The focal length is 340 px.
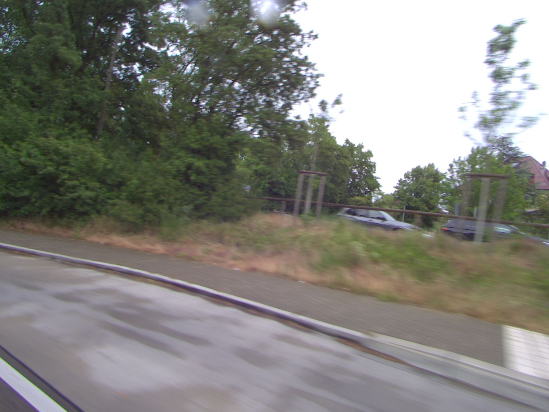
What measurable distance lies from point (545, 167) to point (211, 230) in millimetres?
57881

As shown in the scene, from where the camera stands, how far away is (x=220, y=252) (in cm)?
950

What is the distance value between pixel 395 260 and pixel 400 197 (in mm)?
52049

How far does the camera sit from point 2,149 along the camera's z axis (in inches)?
423

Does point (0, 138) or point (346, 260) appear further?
point (0, 138)

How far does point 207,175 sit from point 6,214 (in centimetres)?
649

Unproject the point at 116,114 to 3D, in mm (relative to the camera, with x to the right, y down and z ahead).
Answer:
(-6925, -3852, 15172)

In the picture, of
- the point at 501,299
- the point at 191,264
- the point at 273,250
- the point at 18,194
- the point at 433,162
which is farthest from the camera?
the point at 433,162

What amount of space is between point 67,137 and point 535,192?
49932 millimetres

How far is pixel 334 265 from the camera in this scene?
8028 mm

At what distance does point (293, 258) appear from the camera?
9.12 m

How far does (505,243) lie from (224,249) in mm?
7699

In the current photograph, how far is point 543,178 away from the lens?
4606 cm

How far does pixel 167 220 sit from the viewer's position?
34.1 feet

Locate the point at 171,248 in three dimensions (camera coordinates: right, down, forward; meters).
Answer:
(-2.87, 1.13, 9.51)

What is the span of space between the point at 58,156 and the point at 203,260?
6145 millimetres

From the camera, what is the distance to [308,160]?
3612 centimetres

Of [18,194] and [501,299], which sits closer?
[501,299]

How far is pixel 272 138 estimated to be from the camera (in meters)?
14.4

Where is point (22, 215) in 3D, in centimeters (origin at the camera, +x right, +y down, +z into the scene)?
(-774, 29, 1065)

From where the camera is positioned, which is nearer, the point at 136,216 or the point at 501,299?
the point at 501,299

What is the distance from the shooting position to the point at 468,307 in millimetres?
6409

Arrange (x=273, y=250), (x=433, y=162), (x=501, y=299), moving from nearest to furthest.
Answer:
(x=501, y=299), (x=273, y=250), (x=433, y=162)
